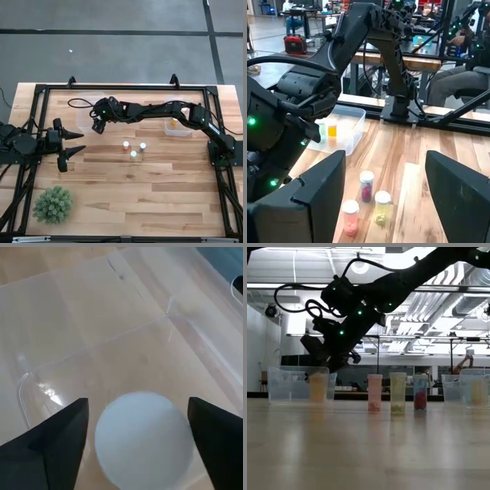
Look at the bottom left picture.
Under 4 centimetres from my fingertips to the white cap @ (144, 437)? Answer yes or no.
Yes.
